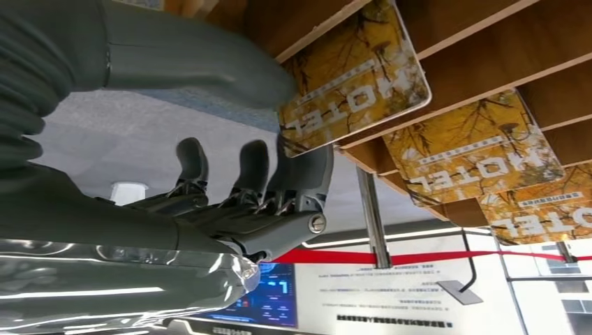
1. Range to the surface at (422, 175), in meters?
The depth is 0.122 meters.
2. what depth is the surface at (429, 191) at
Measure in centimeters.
That's 12.1 centimeters.
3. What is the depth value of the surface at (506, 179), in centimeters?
10.6 centimeters or so.
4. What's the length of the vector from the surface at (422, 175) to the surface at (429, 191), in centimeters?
They're about 0.7 centimeters apart.
